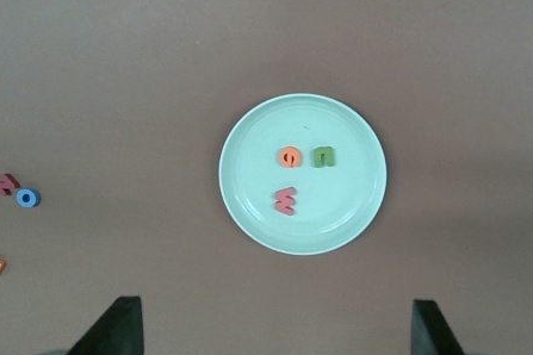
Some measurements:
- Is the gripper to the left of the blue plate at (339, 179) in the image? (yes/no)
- Yes.
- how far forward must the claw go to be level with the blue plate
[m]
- 0.401 meters.
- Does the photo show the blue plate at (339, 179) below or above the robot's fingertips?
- Above.
